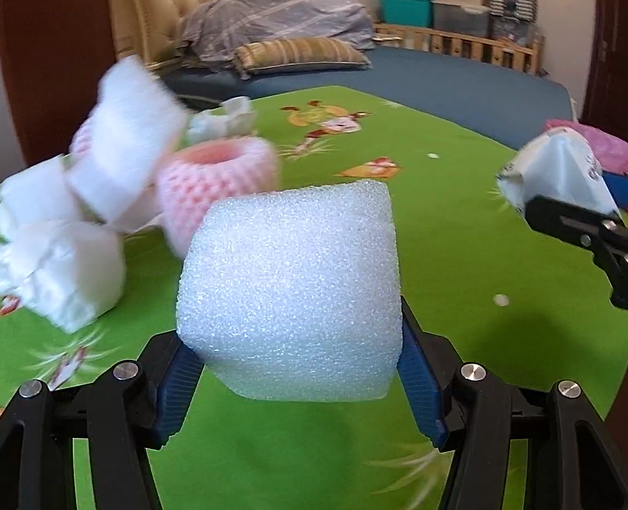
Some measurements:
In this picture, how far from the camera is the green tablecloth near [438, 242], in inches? 9.5 inches
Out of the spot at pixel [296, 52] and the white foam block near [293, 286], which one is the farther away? The spot at pixel [296, 52]
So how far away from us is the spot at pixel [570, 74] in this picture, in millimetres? 2616 millimetres
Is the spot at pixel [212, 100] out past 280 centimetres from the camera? No
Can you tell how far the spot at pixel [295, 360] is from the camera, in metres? 0.095 metres
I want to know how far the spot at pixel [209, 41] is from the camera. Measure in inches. 54.9 inches
